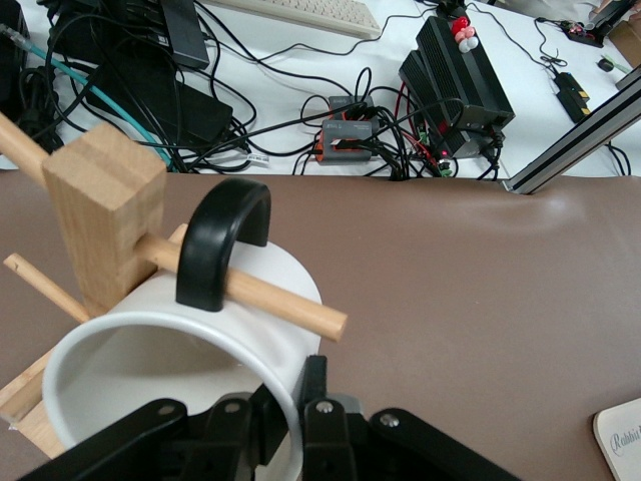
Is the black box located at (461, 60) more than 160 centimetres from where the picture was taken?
no
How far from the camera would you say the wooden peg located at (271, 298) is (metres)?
0.134 metres
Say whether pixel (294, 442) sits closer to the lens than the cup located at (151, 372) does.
yes
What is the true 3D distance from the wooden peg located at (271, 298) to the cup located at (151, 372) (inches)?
3.8 inches
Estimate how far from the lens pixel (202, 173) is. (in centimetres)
55.0 centimetres
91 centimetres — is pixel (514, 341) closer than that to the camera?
yes
